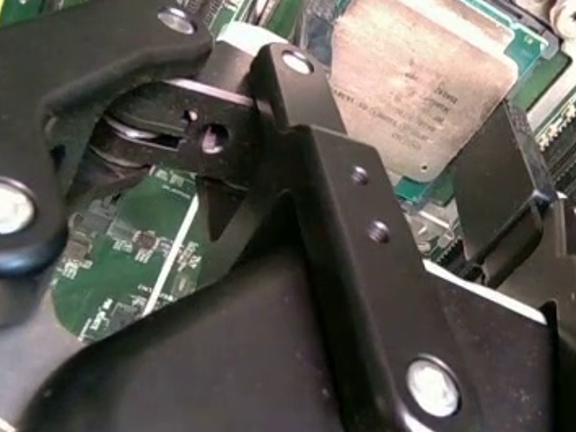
Seen from the camera, the cpu at column 407, row 75 lies at a depth of 0.144 m.
Of point column 210, row 75 and point column 402, row 73, nearest the camera position is point column 210, row 75.
The actual distance between point column 402, row 73 and point column 266, row 320 is close to 0.087 m.
The depth at point column 266, row 320 is 0.074 m.
Measured from the camera, point column 405, row 194 is 0.167 m away.
